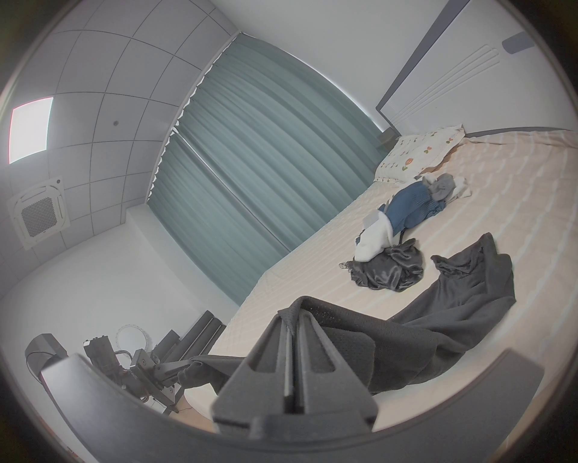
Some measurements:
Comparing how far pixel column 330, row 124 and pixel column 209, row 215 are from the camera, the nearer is pixel column 330, row 124.
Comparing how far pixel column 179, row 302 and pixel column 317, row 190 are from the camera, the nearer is pixel column 317, row 190.
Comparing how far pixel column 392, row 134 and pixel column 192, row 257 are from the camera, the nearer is pixel column 392, row 134.
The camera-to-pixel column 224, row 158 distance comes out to 1.77 m.
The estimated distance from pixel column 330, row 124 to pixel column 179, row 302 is 3.22 m.
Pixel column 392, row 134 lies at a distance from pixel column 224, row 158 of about 1.86 m.
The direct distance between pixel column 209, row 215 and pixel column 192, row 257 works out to 1.05 m.
